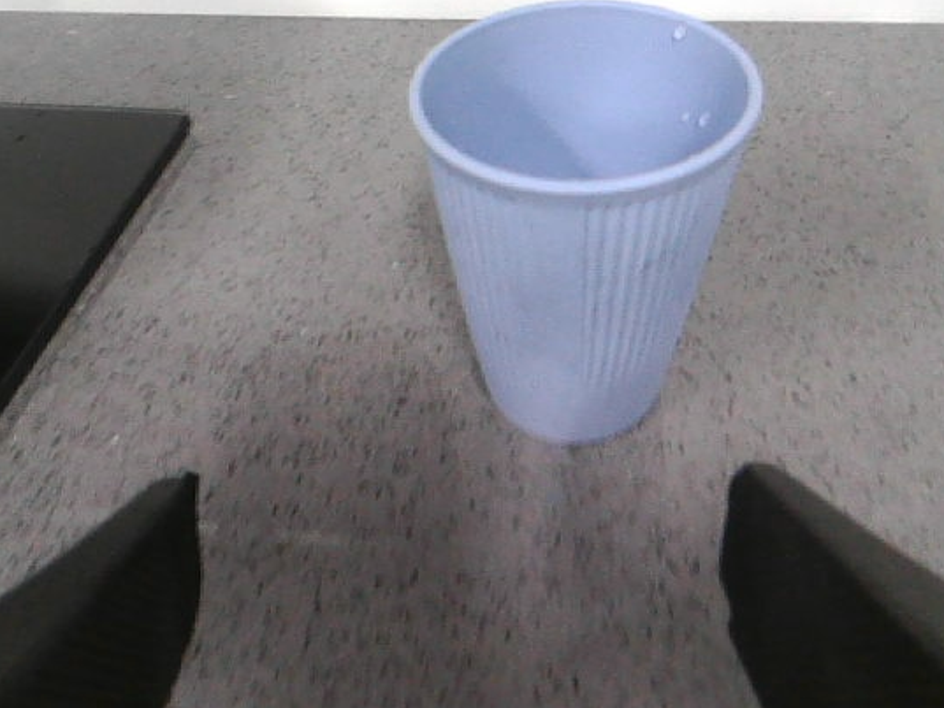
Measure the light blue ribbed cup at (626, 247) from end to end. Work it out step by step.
True size ≈ 11.4 cm
Edge pixels: (560, 2), (662, 381)
Size in the image = √((662 - 560)² + (381 - 2)²) = 392 px
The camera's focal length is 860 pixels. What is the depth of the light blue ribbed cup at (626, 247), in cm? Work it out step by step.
Distance = focal length · true size / size in the image = 860 · 11.4 / 392 = 25.0 cm
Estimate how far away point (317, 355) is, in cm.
30.5
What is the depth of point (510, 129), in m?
0.25
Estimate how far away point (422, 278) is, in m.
0.33
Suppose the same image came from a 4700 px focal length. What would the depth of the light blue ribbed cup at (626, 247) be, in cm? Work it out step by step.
Distance = focal length · true size / size in the image = 4700 · 11.4 / 392 = 136.7 cm
